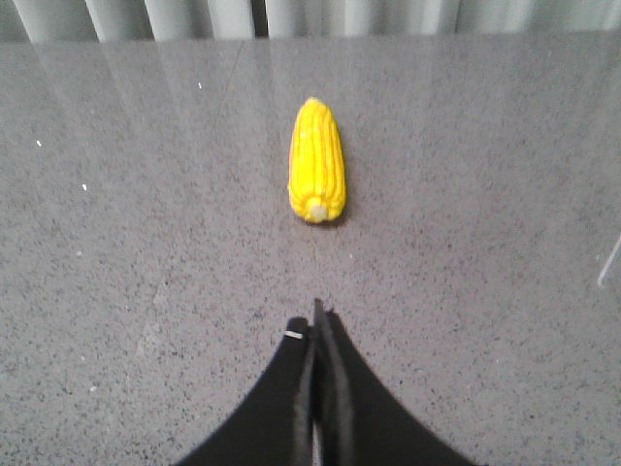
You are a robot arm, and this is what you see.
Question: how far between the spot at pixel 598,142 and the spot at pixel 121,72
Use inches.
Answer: My estimate is 22.9 in.

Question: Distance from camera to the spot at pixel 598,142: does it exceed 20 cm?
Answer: yep

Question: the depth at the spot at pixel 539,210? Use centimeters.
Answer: Maybe 42.7 cm.

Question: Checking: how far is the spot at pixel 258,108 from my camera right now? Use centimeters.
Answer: Estimated at 56.9 cm.

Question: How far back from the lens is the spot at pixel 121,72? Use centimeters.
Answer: 64.8 cm, roughly.

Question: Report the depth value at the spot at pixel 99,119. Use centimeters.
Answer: 56.5 cm.

